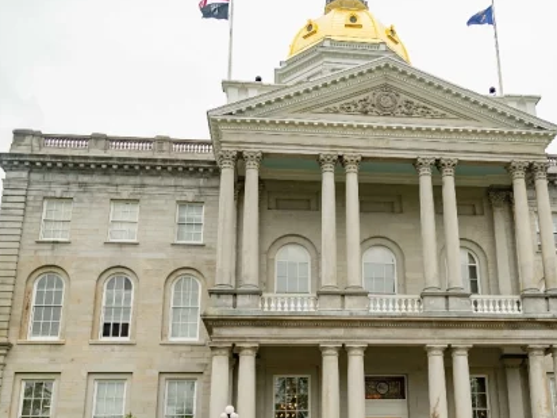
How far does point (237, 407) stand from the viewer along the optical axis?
80.5 feet

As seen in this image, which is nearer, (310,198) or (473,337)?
(473,337)

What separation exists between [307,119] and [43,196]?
11799 mm

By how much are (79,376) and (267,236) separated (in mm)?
8965

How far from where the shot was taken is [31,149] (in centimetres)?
3201

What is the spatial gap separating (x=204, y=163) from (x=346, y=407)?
38.6 ft

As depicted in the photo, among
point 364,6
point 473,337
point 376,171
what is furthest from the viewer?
point 364,6

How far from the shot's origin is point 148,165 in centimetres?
3181

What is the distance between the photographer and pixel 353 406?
2428cm

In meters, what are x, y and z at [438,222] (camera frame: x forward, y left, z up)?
(30.36, -6.69, -0.56)

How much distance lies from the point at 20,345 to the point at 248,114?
12.5 metres

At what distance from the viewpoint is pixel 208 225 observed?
31.4 metres

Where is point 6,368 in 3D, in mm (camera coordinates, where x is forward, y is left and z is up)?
(29204, 10289, -6080)

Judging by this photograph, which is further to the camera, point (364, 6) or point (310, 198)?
point (364, 6)

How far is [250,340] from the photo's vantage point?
81.4 feet

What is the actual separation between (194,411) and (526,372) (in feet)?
42.8

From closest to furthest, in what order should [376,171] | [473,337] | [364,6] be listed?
[473,337], [376,171], [364,6]

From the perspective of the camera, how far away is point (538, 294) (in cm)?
2571

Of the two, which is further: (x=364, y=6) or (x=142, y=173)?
(x=364, y=6)

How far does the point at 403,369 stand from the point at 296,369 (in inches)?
163

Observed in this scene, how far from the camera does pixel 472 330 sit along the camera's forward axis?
995 inches

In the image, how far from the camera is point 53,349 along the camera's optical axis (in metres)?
29.4

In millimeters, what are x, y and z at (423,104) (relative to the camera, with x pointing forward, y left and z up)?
(28507, -5670, 4073)
